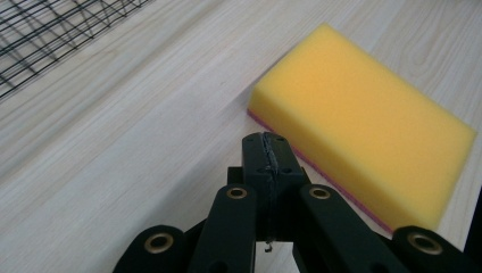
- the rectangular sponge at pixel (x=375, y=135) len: 10.8 cm
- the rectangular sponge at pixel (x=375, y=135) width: 7.4 cm
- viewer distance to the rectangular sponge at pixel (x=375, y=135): 12.6 cm
